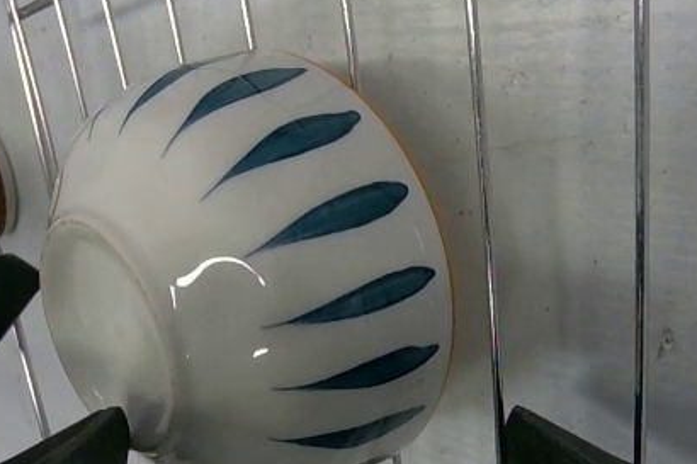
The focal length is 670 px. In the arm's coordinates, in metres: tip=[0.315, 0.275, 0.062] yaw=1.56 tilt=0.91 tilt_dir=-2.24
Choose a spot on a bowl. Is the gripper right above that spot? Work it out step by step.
Bowl: pixel (272, 264)
Spot straight below the gripper: (311, 405)
Gap right in the picture: about 0.009 m (as if seen from straight overhead; perspective puts the point's pixel left of the landing spot)
Gap up in the picture: about 0.038 m
Picture right, in the arm's axes = (cos(yaw), sin(yaw)) = (cos(1.56), sin(1.56)) = (0.011, 1.000)
Picture up, in the arm's axes = (-sin(yaw), cos(yaw)) = (-1.000, 0.011)
Move = gap right * picture right + gap up * picture up = 0.009 * (0.011, 1.000) + 0.038 * (-1.000, 0.011) = (-0.038, 0.009) m
Goal = tip + move = (0.315, 0.275) + (-0.038, 0.009) = (0.277, 0.284) m
Distance to move = sqrt((-0.038)^2 + 0.009^2) = 0.039 m
Lined up (within 0.02 m)? 0.039 >= 0.02, so no
